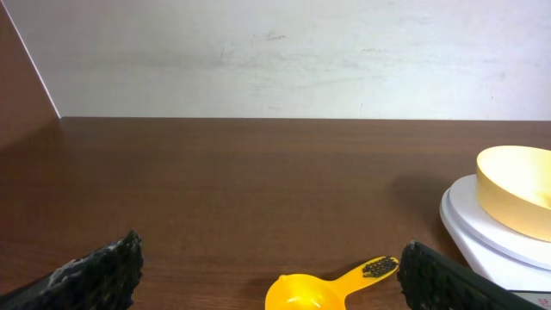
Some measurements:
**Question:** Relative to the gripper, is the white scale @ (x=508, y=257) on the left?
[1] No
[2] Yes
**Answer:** [1] No

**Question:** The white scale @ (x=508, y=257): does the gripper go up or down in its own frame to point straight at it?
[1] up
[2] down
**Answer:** [2] down

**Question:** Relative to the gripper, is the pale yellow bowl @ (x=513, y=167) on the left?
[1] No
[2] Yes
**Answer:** [1] No

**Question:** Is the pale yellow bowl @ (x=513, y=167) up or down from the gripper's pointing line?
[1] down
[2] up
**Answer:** [1] down

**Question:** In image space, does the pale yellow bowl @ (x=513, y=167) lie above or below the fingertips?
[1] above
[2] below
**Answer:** [1] above

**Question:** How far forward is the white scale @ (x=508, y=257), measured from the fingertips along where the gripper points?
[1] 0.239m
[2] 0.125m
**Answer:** [2] 0.125m

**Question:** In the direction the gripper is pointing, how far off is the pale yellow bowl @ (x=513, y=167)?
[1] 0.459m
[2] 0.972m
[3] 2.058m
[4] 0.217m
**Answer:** [4] 0.217m

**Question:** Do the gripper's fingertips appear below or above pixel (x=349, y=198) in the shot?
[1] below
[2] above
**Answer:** [1] below

